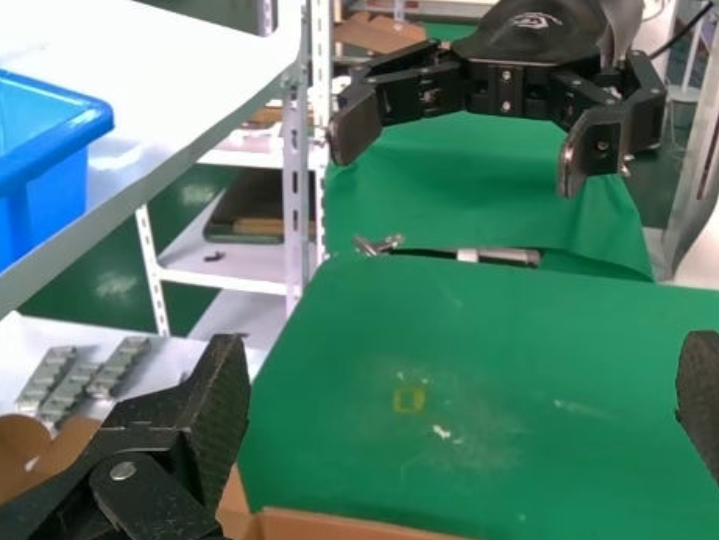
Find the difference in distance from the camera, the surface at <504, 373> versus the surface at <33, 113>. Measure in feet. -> 1
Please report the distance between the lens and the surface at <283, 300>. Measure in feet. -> 7
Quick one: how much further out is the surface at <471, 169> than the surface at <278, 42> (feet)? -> 2
